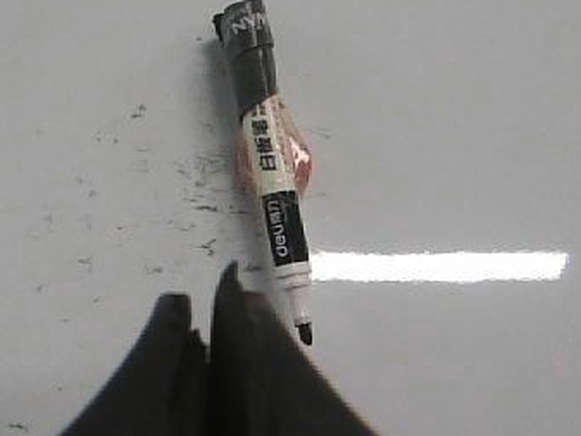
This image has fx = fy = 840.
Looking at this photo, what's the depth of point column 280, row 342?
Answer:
10.7 centimeters.
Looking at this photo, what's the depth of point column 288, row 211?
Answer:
32.4 centimeters.
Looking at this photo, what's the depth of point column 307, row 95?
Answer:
35.8 centimeters.
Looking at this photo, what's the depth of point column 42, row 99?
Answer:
34.6 centimeters.
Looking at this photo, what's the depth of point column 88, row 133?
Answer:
34.7 centimeters.
